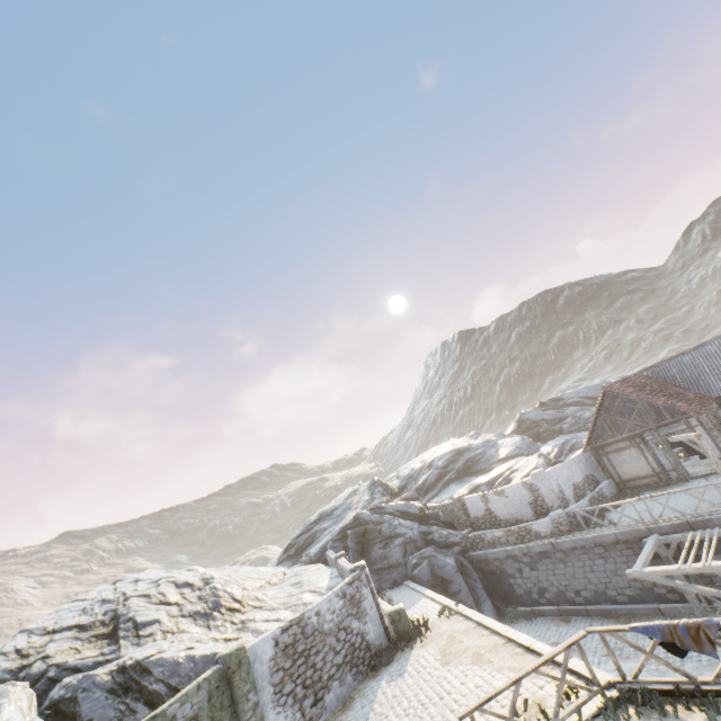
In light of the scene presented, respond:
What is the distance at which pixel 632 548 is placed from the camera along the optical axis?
1605cm

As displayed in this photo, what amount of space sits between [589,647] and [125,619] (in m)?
20.0

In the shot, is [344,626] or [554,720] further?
[344,626]

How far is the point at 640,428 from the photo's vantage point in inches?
793

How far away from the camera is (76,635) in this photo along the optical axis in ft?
50.9

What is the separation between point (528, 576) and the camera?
64.3 ft

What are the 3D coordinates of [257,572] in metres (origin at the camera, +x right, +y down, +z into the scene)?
(-7.47, 15.38, 26.11)

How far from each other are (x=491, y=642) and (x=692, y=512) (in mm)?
10542

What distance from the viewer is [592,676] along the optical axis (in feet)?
25.9

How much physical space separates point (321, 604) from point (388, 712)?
3.76 metres

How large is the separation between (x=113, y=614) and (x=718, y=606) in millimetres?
25277

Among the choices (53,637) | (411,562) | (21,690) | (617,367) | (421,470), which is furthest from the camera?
(617,367)

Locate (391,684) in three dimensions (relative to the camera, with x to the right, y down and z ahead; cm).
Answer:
(101, 1061, 1180)

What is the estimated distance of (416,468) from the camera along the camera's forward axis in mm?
37969

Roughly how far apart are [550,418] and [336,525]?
25636mm

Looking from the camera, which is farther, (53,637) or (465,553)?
(465,553)

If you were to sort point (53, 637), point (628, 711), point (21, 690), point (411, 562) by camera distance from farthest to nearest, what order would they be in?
1. point (411, 562)
2. point (53, 637)
3. point (21, 690)
4. point (628, 711)

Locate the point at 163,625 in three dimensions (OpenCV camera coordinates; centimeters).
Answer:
(-849, 1146, 1557)

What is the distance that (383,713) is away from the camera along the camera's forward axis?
10477 millimetres

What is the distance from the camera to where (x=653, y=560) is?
607 inches

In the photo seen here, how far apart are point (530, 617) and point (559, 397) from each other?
28730 mm

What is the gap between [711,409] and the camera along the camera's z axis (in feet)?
65.5
